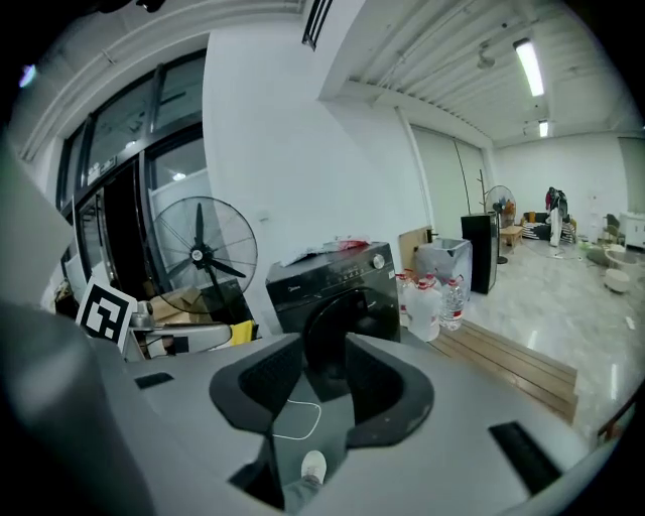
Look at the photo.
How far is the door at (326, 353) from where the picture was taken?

Measured from the camera, the door at (326, 353) is 613 mm away.

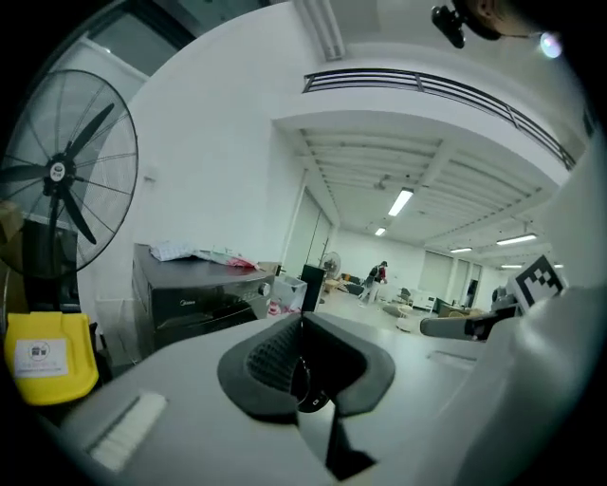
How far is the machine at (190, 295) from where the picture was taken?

Measured from the camera, the machine at (190, 295) is 332 mm away.

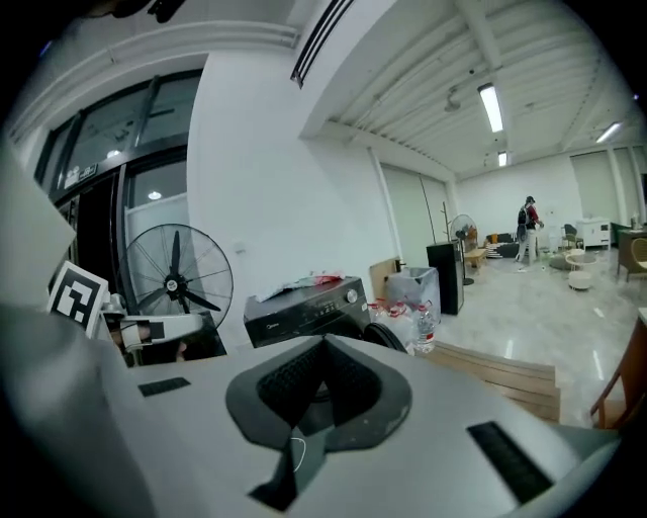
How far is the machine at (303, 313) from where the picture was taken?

Measured from the camera, the machine at (303, 313) is 610 mm away.

